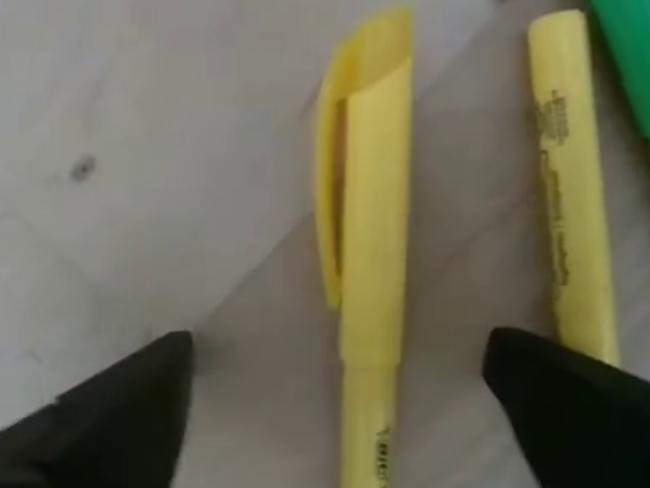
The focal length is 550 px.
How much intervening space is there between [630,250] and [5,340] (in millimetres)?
111

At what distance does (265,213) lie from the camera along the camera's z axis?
9.4cm

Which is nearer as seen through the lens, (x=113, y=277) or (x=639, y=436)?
(x=639, y=436)

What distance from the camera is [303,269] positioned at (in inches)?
3.78

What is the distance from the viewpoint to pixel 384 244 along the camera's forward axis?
3.54 inches

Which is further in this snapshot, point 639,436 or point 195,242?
point 195,242

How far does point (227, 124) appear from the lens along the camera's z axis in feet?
0.30

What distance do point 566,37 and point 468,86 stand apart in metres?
0.01

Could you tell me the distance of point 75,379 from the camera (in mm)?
97

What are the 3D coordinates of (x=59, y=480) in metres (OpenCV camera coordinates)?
(-0.029, 0.026, 0.058)

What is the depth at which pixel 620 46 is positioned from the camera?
0.09 meters

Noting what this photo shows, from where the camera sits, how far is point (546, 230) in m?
0.10

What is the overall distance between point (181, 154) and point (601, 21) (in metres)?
0.07

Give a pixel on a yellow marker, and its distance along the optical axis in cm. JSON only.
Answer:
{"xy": [368, 309], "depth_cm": 9.2}

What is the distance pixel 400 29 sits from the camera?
89 mm

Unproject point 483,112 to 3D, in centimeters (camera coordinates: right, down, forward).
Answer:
(2.6, -2.2, 9.2)

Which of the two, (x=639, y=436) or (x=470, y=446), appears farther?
(x=470, y=446)
